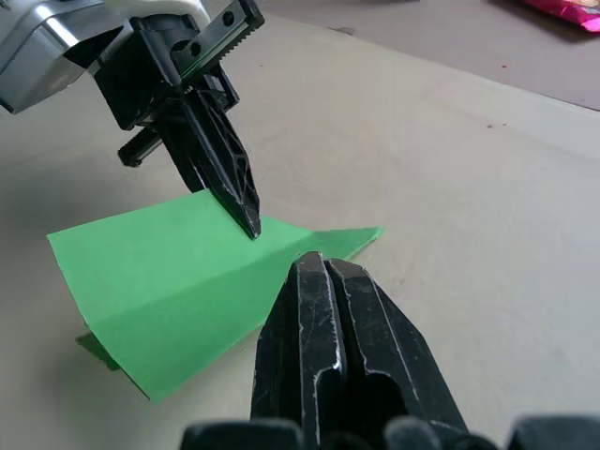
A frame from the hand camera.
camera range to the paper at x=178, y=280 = 15 centimeters
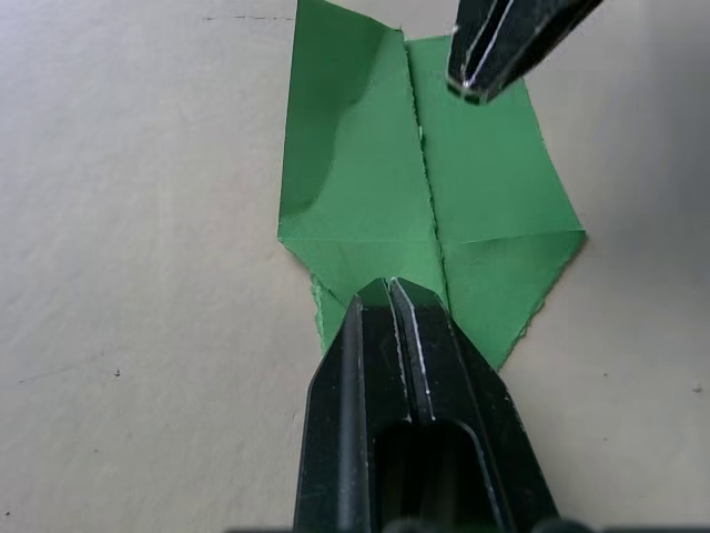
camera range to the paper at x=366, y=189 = 12 centimeters
